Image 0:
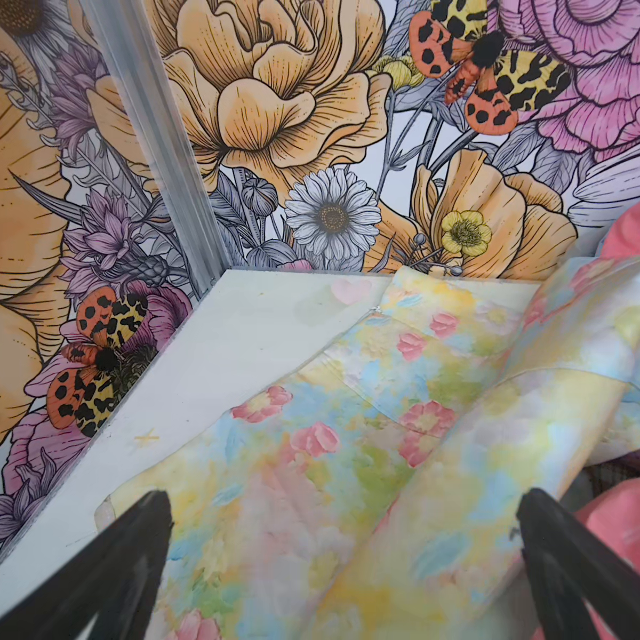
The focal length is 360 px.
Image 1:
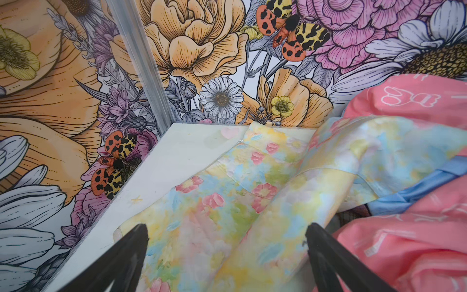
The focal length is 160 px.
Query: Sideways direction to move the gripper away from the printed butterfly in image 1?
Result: left
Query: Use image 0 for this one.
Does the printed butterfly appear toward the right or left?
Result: right
